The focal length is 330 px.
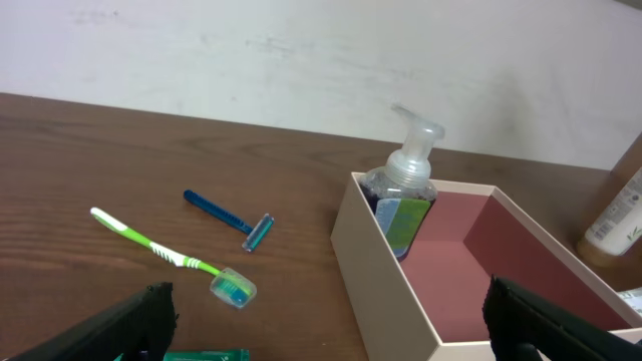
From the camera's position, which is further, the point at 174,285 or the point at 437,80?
the point at 437,80

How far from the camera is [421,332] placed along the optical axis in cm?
21.0

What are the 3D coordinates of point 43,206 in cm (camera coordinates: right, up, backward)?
(-28.7, -2.5, -33.0)

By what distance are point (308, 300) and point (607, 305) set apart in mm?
253

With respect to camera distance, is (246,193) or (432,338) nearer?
(432,338)

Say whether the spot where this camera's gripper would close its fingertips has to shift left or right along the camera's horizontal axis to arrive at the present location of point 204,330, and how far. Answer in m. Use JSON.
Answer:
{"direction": "left", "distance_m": 0.095}

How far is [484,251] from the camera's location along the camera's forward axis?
0.40 m

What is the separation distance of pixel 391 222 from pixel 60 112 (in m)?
0.51

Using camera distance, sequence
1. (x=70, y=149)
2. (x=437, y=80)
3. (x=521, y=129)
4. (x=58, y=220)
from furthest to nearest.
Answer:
(x=521, y=129) > (x=437, y=80) > (x=70, y=149) > (x=58, y=220)

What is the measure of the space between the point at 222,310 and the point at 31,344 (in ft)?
0.42

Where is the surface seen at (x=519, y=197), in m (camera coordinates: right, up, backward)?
(0.366, -0.029, -0.607)

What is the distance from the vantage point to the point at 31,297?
0.25 meters

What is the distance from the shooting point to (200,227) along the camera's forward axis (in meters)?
0.36

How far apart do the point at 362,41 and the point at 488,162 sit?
15.52 inches

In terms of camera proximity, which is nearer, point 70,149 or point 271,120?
point 70,149

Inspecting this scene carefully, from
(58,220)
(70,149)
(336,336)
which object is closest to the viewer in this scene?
(336,336)

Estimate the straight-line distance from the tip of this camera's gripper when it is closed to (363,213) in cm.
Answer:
21.1

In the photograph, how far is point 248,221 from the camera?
38.3cm

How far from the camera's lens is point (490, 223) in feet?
1.29

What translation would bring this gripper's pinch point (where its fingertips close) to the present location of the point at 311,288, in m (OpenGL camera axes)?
(-0.011, -0.071, -0.225)

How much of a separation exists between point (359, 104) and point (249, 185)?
0.29 m

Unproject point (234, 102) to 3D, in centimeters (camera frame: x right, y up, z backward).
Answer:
(-15.9, 14.0, -57.9)

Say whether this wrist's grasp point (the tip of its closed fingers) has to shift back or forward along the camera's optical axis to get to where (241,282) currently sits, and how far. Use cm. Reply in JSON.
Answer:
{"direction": "forward", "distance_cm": 19.7}

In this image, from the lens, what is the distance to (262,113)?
0.60m

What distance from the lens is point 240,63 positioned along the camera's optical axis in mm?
543

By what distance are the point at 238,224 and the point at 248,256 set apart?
0.04 metres

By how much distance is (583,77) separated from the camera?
694mm
